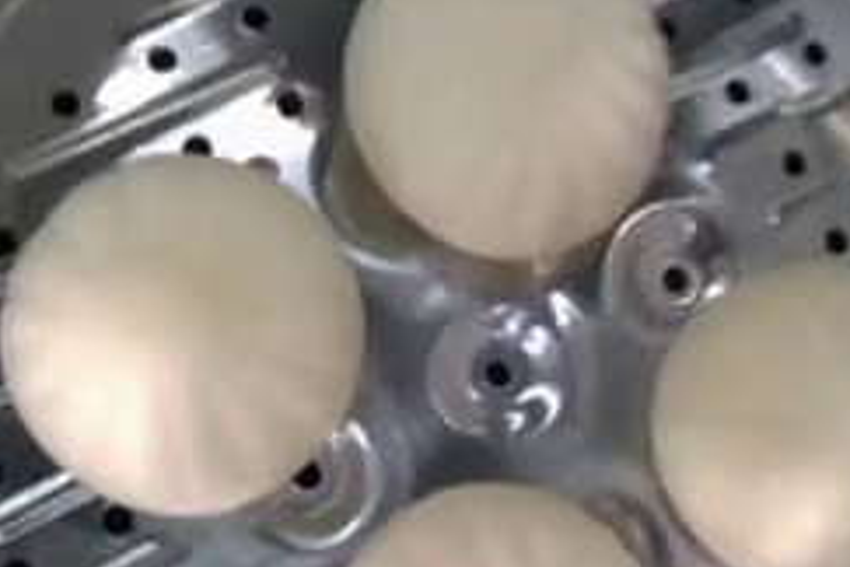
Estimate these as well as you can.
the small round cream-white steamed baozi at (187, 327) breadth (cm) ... 7
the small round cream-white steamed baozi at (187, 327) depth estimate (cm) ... 23
